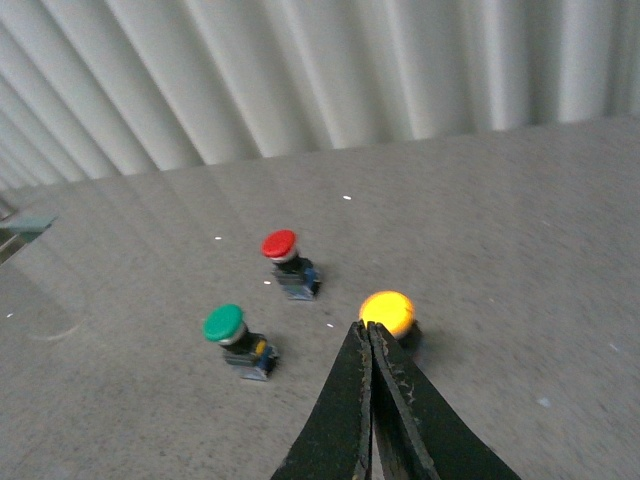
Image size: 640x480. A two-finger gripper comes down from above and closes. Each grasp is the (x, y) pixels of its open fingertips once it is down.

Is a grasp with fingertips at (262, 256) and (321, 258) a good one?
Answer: Yes

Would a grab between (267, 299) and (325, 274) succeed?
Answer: No

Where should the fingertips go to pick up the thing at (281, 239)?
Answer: [[264, 275], [313, 248]]

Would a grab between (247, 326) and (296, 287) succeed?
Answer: No

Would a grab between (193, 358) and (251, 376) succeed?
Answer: No

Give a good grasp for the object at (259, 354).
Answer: [[211, 363], [264, 320]]

